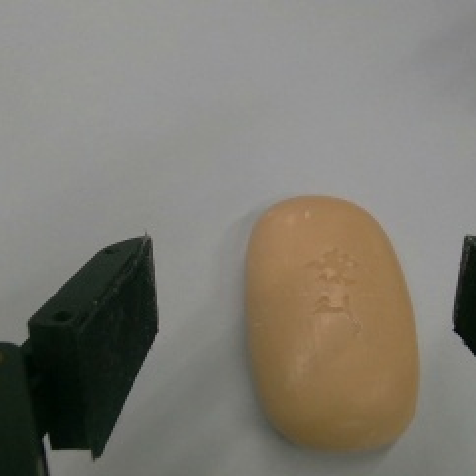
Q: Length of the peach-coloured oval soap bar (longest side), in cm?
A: 8.6 centimeters
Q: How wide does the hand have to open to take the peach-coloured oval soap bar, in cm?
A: 5.3 centimeters
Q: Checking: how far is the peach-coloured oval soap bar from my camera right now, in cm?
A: 13.6 centimeters
